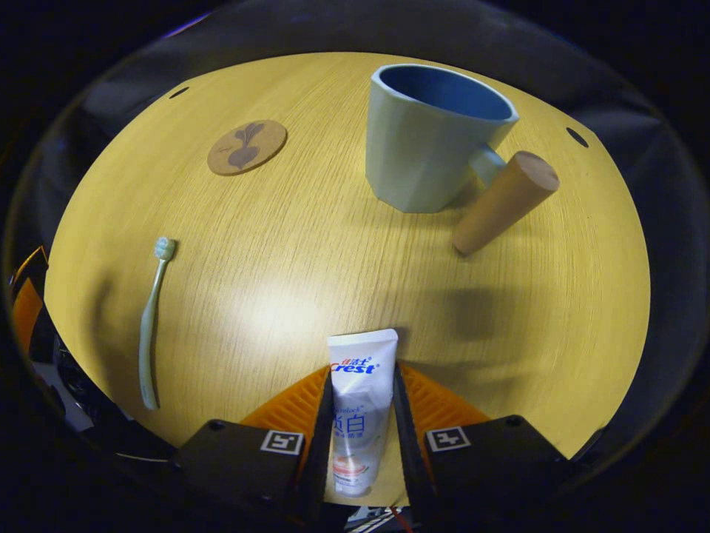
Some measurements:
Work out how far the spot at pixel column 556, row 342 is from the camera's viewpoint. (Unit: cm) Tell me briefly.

Looks like 12.5 centimetres.

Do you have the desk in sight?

yep

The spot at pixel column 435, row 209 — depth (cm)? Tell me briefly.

Maybe 14.5 centimetres.

